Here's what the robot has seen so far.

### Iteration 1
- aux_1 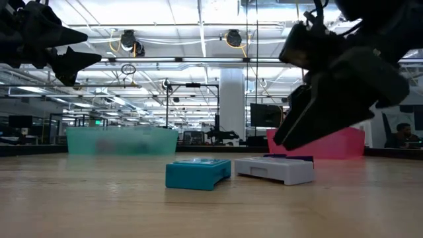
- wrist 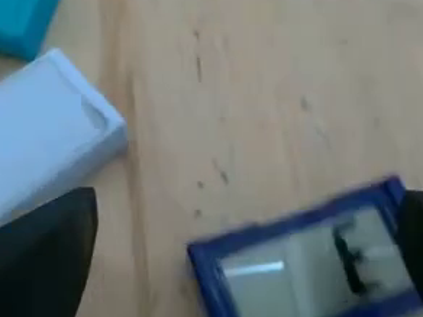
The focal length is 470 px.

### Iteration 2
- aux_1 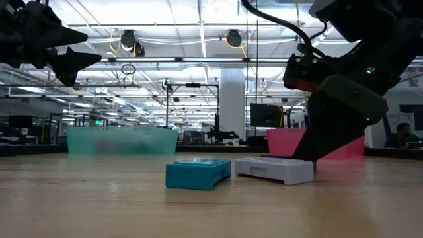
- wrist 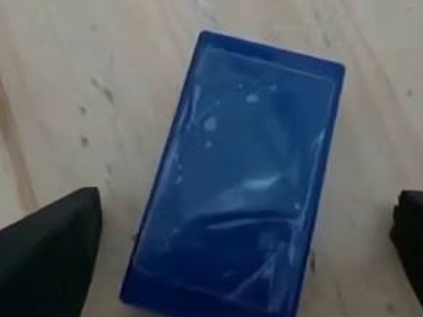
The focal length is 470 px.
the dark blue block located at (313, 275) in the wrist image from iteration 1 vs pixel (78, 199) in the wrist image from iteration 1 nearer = pixel (78, 199) in the wrist image from iteration 1
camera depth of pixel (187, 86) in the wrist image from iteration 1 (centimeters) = 14.9
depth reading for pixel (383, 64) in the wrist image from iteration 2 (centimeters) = 12.1
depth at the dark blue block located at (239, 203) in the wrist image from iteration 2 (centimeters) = 9.5
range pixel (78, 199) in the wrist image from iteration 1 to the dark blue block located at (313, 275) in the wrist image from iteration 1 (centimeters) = 6.2
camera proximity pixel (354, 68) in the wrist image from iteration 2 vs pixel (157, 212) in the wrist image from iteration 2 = pixel (157, 212) in the wrist image from iteration 2
